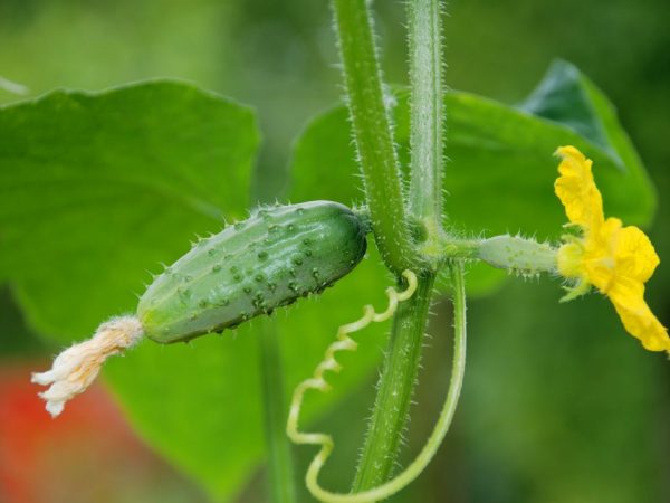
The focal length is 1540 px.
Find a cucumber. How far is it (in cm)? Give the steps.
Pixel: (251, 268)
Edge pixels: (140, 320), (363, 221)
Apparent span = √((363 - 140)² + (320 - 221)²) = 244 px
Physical span ≈ 5.0 cm
Distance from the camera = focal length × physical span / apparent span = 1540 × 5.0 / 244 = 31.6 cm
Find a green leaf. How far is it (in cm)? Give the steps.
Pixel: (500, 160)
Edge pixels: (293, 160), (638, 160)
Apparent span = 638 - 293 = 345 px
Physical span ≈ 10.6 cm
Distance from the camera = focal length × physical span / apparent span = 1540 × 10.6 / 345 = 47.3 cm
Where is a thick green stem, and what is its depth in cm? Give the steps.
Pixel: (395, 389)
Edge pixels: (369, 487), (424, 273)
Apparent span = √((424 - 369)² + (487 - 273)²) = 221 px
Physical span ≈ 4.5 cm
Distance from the camera = focal length × physical span / apparent span = 1540 × 4.5 / 221 = 31.4 cm
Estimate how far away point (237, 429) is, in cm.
56.2
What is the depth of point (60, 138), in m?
0.418
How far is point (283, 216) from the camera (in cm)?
32.7
